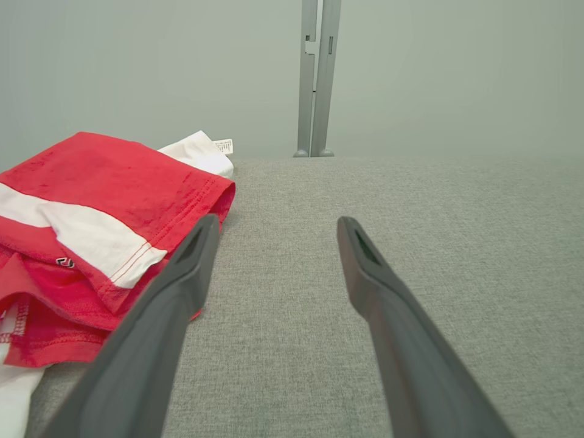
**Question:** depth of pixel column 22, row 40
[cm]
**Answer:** Looks like 54.2 centimeters.

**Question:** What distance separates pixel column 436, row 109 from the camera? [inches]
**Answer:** Somewhere near 29.8 inches.

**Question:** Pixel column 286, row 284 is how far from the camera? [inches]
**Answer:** Estimated at 9.3 inches.

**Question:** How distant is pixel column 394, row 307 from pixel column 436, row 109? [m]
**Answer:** My estimate is 0.816 meters.

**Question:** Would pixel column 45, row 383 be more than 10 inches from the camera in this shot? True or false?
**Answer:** false

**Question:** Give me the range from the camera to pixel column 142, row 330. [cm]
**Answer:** Somewhere near 6.1 centimeters.

